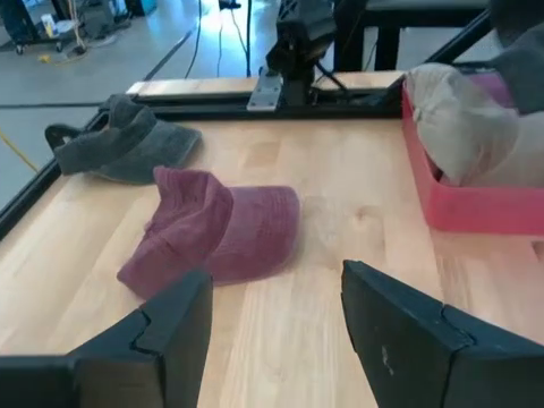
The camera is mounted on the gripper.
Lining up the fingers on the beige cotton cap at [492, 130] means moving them 10.0 inches to the right and 0.0 inches up.
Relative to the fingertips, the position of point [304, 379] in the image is lower.
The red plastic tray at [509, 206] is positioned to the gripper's right.
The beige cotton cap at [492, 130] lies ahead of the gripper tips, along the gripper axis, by 11.5 inches.
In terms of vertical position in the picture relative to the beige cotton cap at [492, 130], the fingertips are further down.
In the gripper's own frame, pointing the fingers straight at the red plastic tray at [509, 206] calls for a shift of 10.0 inches to the right and 2.6 inches down.
